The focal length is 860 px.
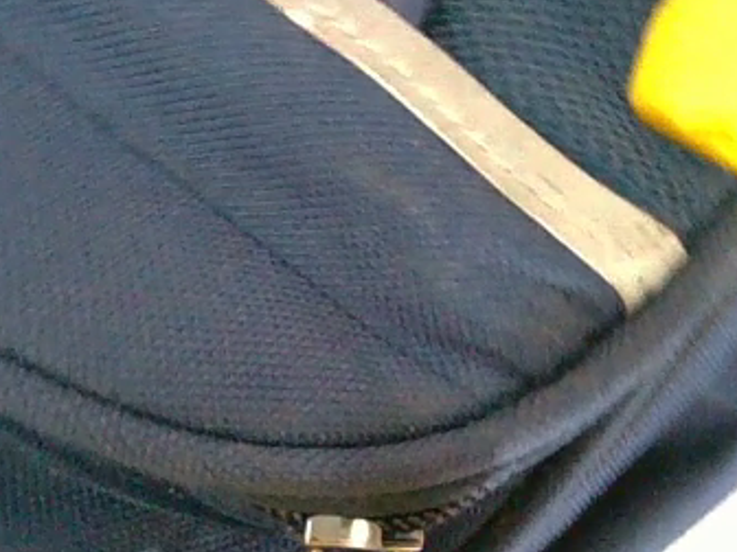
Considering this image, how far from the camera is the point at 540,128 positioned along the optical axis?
0.289ft

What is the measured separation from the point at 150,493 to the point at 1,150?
0.038 meters

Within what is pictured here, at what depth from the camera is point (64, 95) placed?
85 mm

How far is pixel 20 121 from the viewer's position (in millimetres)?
84

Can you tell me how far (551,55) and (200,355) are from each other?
0.046 metres

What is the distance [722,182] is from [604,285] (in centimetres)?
1.7

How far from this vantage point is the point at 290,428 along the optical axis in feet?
0.262

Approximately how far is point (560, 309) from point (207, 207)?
3.6 cm

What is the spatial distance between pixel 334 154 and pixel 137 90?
0.066 ft

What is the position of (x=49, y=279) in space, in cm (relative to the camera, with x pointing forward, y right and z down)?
(8.1, -3.0, 0.0)

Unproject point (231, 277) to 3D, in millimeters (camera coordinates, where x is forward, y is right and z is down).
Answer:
(84, -13, 0)

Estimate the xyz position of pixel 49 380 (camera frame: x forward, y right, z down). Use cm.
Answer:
(8.0, -3.0, 1.0)

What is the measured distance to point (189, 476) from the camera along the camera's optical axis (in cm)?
7.9

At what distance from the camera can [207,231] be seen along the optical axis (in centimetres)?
8.4

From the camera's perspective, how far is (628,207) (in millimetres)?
89

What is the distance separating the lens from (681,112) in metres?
0.085

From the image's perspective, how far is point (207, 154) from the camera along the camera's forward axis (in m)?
0.084

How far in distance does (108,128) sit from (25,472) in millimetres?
40
